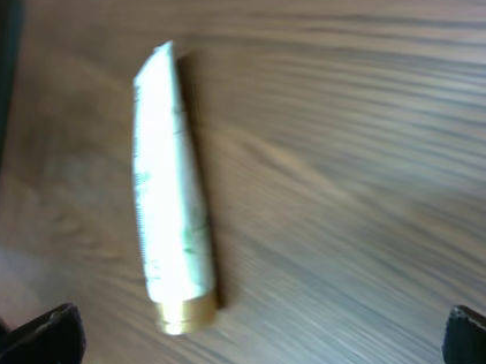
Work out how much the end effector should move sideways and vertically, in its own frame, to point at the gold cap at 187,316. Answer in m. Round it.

Left: 0.06 m / down: 0.13 m.

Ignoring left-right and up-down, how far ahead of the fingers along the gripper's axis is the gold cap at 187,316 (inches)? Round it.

About 6 in.

